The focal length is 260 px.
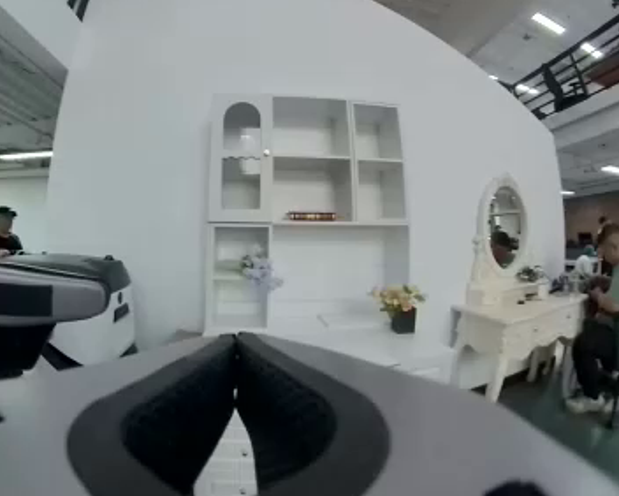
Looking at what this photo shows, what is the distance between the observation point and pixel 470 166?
179.3cm

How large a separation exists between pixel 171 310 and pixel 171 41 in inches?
68.56

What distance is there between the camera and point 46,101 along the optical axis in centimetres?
155.5

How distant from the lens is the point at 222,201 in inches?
45.90

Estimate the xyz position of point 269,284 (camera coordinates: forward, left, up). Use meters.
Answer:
(1.180, 0.170, -0.162)

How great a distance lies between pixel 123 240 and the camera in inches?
50.50

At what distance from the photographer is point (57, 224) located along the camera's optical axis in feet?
3.838

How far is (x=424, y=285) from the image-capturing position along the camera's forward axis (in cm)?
173.2

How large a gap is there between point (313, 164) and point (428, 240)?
895mm

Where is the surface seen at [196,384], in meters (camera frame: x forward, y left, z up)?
(0.078, 0.034, -0.045)

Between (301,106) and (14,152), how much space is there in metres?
4.153

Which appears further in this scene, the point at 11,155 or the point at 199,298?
the point at 11,155

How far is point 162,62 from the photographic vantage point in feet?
4.117

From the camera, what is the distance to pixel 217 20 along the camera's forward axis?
131.9 cm

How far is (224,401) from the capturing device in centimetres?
9.9

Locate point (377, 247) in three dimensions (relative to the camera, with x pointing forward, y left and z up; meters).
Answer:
(1.634, -0.404, 0.001)

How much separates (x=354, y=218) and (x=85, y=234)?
1541 mm

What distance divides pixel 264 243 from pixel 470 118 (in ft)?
5.847

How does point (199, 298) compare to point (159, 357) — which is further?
point (199, 298)

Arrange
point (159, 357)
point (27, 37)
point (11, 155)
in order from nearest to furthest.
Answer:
point (159, 357) < point (27, 37) < point (11, 155)

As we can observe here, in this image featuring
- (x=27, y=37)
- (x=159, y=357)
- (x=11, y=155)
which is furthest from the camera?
(x=11, y=155)

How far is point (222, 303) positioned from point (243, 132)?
92.6 centimetres
